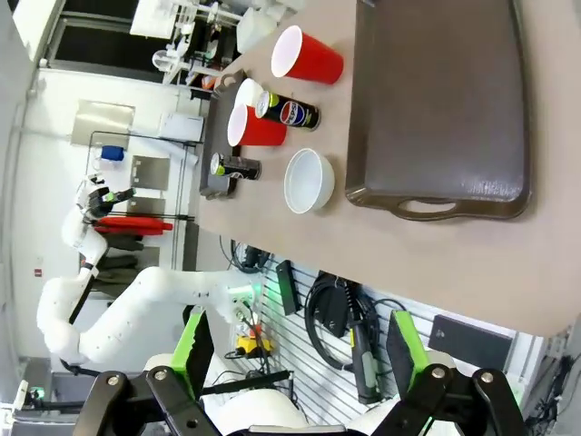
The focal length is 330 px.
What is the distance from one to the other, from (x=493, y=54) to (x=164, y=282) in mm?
937

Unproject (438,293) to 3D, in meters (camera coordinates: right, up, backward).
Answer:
(0.179, -0.086, -0.382)

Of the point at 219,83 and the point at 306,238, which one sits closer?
the point at 306,238

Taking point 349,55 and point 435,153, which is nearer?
point 435,153

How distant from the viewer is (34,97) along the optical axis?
2.877 meters

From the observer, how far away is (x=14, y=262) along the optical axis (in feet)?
10.294

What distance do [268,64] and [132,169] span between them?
362.5 centimetres

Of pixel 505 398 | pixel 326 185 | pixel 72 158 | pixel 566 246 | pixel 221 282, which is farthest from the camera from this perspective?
pixel 72 158

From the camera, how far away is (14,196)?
3001mm

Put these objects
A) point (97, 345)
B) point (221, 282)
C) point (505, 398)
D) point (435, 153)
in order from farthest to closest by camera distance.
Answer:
point (221, 282)
point (97, 345)
point (435, 153)
point (505, 398)

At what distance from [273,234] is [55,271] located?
4.211 metres

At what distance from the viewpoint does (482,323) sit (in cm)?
44.4

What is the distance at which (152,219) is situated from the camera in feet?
13.376

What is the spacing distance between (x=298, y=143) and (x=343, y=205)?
198 mm

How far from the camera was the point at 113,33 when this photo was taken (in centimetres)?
305.9

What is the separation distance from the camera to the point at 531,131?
10.54 inches

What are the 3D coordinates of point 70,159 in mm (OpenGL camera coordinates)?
(-2763, 807, -3323)

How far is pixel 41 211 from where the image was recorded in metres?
3.243

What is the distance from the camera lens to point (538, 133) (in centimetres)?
27.3

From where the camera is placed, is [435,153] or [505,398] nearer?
[505,398]

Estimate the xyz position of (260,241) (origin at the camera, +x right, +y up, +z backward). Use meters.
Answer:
(-0.084, -0.038, -0.781)

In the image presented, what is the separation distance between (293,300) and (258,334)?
0.656 feet

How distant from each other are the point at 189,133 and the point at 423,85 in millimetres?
3858
